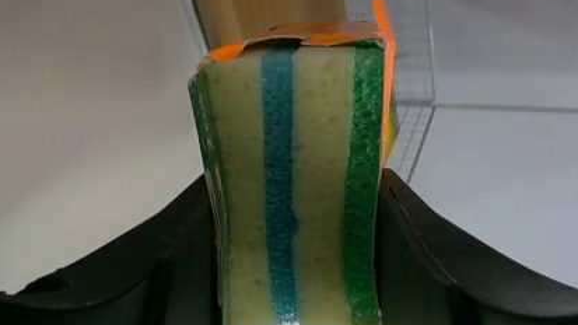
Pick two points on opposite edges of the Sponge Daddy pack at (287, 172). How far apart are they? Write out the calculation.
True size ≈ 4.0 cm
Opposite edges: (208, 183), (385, 159)
Apparent size = sqrt((385 - 208)^2 + (183 - 159)^2) = 179 px
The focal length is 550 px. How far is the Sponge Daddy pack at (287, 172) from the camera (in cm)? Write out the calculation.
Depth = focal length * true size / apparent size = 550 * 4.0 / 179 = 12.3 cm
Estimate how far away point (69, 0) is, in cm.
21.3
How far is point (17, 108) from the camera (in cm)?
19.4
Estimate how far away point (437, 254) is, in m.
0.087
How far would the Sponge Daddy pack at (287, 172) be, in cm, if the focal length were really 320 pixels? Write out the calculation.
Depth = focal length * true size / apparent size = 320 * 4.0 / 179 = 7.2 cm
